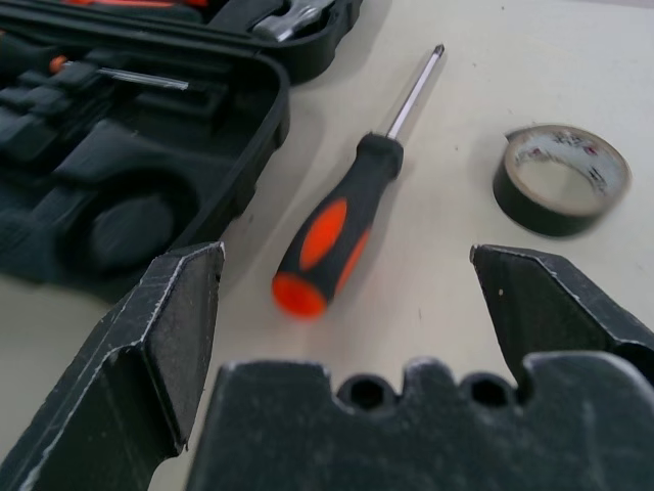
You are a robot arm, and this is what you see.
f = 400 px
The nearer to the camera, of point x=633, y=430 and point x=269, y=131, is point x=633, y=430.
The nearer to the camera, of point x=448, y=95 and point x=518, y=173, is point x=518, y=173.
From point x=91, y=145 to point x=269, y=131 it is 86 mm.
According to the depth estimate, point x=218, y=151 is 204 mm from the camera.
